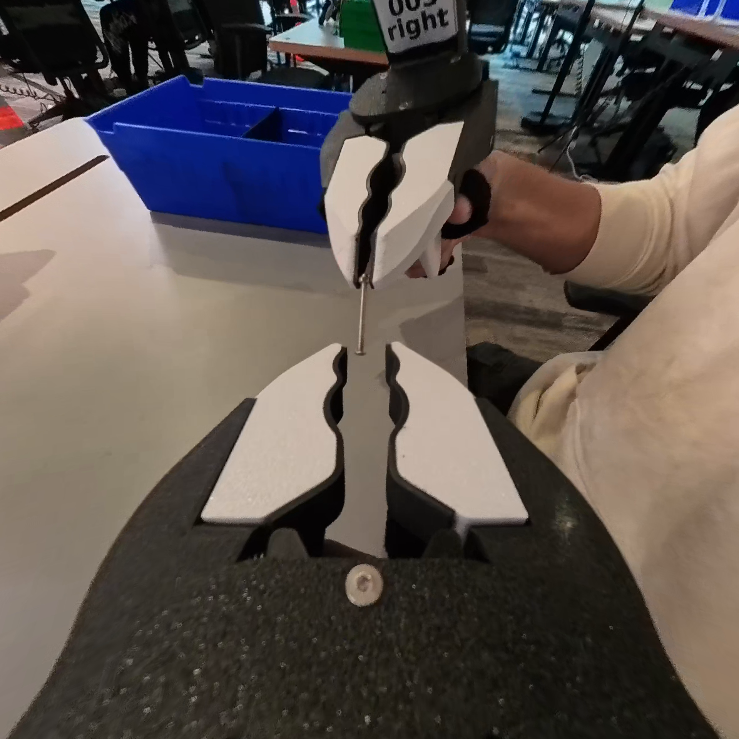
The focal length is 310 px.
Is the distance from the camera to the grey table @ (120,320) smaller than the distance from the camera to the blue divided bin @ (224,176)?
a: Yes
b: No
a
Give the depth of the spot at (26,308) relative to the camera.
a: 7.1 cm
b: 14.7 cm
c: 30.5 cm
d: 63.5 cm
c
How far does the thin metal screw @ (362,316) lie from the point of view of this shot?
a: 15.0 cm
b: 30.6 cm
c: 128.1 cm
d: 62.6 cm
a
What's the z-distance of the spot at (312,504) from the camera?
a: 6.7 cm
b: 13.1 cm
a
